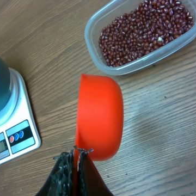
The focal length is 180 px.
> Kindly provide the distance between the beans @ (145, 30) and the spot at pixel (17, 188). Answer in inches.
15.5 in.
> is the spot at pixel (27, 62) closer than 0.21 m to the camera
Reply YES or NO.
NO.
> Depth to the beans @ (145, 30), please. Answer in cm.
28.6 cm.
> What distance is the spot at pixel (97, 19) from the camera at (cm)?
28.8 cm.
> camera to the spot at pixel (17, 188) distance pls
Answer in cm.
35.9 cm.
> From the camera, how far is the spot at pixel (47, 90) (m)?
0.379 m.
